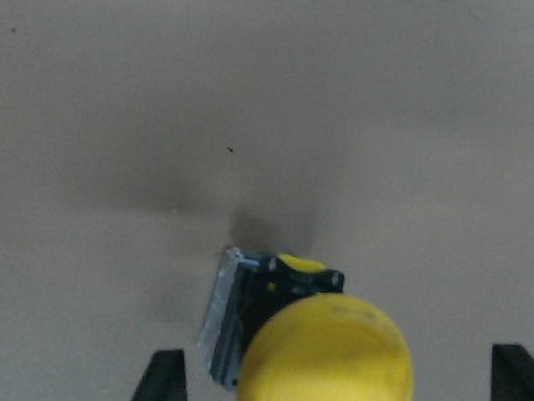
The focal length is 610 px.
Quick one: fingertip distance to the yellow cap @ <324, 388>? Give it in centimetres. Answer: The yellow cap @ <324, 388> is located 3.8 centimetres from the end effector's fingertips.
